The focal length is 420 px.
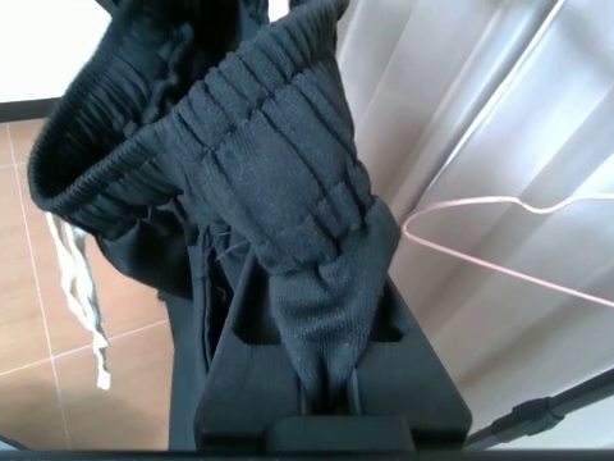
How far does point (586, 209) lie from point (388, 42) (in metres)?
0.48

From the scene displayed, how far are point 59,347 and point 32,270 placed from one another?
0.914ft

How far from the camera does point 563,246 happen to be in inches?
27.44

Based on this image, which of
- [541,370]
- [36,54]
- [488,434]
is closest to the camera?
[488,434]

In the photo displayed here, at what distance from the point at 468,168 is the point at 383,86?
10.04 inches

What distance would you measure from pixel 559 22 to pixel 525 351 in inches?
21.92

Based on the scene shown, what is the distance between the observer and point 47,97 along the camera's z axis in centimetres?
158.2

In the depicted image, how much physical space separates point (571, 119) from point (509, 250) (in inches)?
9.92

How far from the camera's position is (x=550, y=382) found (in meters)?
0.77

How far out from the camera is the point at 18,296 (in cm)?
116.0

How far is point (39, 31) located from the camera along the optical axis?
1416 mm

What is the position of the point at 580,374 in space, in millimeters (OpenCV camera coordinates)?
(448, 238, 712)

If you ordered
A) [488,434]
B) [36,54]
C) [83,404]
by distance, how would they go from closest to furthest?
[488,434] → [83,404] → [36,54]

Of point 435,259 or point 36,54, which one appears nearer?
point 435,259

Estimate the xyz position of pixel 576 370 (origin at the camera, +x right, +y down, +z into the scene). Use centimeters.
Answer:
(44.8, 23.4, 72.0)

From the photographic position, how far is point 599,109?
23.65 inches

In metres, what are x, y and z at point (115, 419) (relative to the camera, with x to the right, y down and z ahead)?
(-0.513, 0.507, 1.065)

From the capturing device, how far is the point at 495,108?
72.4 cm

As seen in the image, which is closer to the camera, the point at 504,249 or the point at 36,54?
the point at 504,249

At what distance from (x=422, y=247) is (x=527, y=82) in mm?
406

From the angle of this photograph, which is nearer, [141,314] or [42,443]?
[42,443]

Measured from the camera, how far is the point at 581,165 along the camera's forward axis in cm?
64.1

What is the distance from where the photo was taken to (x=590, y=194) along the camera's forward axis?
0.64 meters
